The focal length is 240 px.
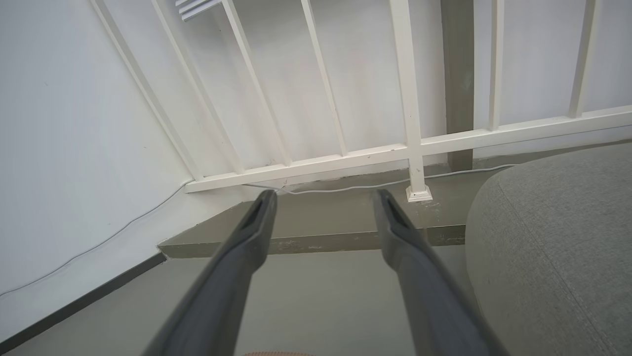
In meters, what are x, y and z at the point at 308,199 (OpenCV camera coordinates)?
(-0.029, 0.083, 0.944)

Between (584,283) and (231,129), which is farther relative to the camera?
(231,129)

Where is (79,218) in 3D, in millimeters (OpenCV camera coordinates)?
(-811, 140, 796)

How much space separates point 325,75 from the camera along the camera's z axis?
2.067ft

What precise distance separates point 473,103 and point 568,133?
0.258 meters

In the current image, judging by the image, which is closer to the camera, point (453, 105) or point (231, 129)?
point (453, 105)

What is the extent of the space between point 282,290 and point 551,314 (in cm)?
60.6

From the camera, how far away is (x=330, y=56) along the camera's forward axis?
0.826m

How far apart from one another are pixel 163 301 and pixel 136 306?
0.355 ft

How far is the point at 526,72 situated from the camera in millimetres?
691

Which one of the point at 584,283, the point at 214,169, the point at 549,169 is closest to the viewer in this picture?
the point at 584,283

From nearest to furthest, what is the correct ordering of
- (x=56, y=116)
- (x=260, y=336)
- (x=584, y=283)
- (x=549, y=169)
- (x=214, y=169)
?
(x=584, y=283) → (x=549, y=169) → (x=260, y=336) → (x=56, y=116) → (x=214, y=169)

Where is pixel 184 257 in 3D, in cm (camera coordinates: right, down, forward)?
(-52.7, 31.9, 95.8)

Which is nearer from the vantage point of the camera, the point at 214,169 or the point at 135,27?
the point at 135,27

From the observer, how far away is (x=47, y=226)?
75.2 cm

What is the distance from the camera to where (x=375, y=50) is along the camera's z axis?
0.792m

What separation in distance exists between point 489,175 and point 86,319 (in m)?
1.462

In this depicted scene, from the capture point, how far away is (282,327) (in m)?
0.598

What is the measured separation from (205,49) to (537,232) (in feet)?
3.351

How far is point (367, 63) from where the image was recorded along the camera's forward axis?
817mm

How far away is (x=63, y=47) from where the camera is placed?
652 mm

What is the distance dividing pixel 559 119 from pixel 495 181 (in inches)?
15.67

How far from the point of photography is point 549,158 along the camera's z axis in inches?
13.85
